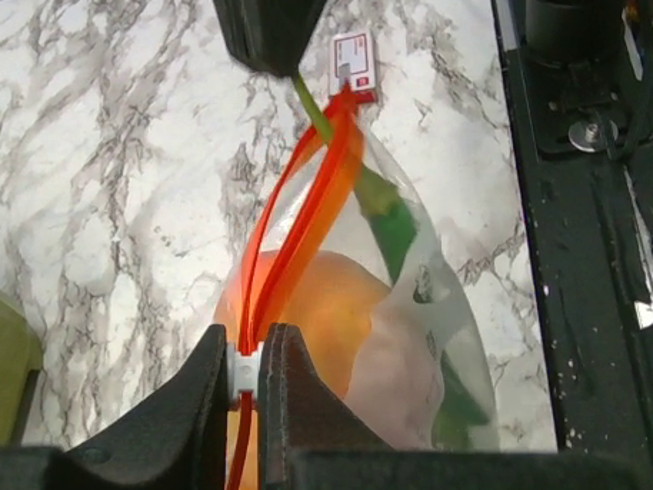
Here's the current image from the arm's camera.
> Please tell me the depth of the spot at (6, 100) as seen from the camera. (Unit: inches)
approx. 24.8 inches
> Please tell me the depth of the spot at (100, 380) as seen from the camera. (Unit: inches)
approx. 16.9 inches
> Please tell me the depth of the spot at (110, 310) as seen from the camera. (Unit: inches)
approx. 18.0 inches
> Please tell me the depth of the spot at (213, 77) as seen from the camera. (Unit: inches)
approx. 22.2 inches
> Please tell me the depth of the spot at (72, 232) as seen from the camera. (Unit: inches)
approx. 20.0 inches
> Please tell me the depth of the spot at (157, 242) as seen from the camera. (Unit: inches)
approx. 18.9 inches
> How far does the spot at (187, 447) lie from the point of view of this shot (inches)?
approx. 3.0 inches
